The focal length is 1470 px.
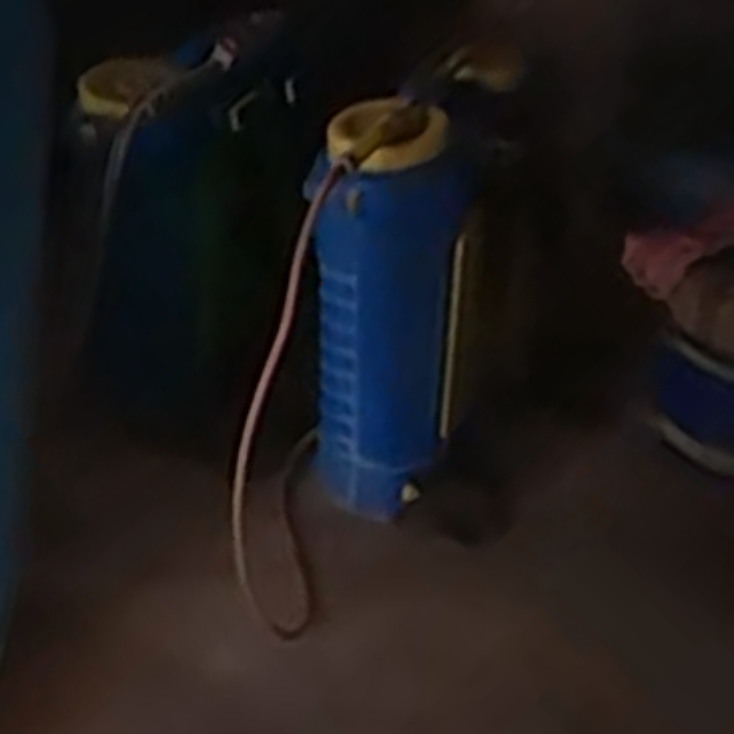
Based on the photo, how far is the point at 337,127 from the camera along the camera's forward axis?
5.312 ft

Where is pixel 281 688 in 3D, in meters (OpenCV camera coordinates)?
(-0.089, 0.337, 1.525)

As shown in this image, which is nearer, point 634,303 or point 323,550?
point 323,550

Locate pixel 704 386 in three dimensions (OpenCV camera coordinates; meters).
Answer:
(0.416, 0.025, 1.859)

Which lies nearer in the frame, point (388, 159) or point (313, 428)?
point (388, 159)

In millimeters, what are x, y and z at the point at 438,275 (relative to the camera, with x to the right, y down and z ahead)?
(75, -97, 1596)

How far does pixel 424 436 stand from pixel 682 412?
41.9 centimetres

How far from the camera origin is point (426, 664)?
1604 millimetres

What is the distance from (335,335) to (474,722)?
0.454 m

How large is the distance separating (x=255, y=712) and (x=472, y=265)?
20.55 inches

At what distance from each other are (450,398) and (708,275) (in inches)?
14.59

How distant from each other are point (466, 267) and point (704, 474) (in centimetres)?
50.0

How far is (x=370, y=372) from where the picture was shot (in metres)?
1.688

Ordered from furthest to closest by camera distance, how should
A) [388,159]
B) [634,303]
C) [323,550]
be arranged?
1. [634,303]
2. [323,550]
3. [388,159]

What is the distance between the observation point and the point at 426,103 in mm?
1597

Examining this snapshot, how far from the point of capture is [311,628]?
160.4cm

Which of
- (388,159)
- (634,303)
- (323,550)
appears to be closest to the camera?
(388,159)

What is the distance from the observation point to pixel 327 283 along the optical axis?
5.369 ft

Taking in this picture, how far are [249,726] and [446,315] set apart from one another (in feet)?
1.601

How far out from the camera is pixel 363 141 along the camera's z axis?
61.87 inches

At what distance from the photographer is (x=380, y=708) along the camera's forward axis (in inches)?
59.96

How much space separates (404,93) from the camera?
1.606m
